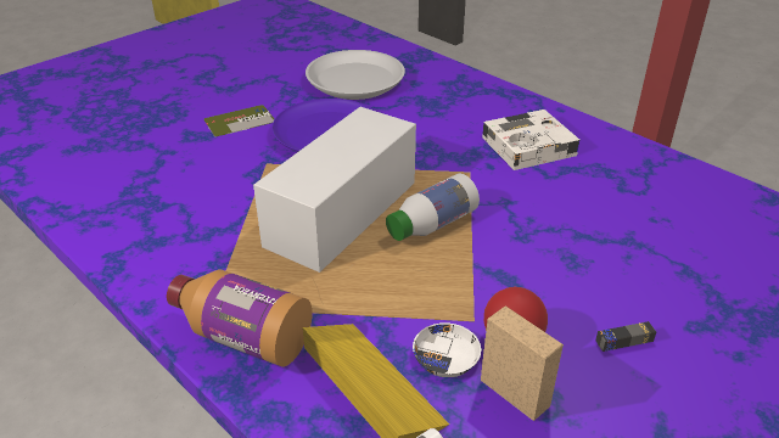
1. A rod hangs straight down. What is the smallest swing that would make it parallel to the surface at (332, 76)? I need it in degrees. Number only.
90
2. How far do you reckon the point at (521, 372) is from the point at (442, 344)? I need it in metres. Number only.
0.098
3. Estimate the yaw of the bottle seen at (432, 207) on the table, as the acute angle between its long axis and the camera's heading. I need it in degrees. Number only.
51
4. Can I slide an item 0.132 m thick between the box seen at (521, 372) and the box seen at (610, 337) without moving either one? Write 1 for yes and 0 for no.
0
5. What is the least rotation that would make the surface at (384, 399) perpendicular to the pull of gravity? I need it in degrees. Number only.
27
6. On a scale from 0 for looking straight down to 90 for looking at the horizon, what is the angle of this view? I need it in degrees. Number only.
53
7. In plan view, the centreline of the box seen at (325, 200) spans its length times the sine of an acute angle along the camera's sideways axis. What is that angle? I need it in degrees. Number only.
32
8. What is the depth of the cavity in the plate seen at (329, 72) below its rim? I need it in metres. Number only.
0.014
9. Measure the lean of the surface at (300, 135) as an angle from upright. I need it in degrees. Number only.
90
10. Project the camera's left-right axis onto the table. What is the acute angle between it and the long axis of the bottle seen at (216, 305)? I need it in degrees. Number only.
25
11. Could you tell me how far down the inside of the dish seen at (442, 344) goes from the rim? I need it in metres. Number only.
0.007
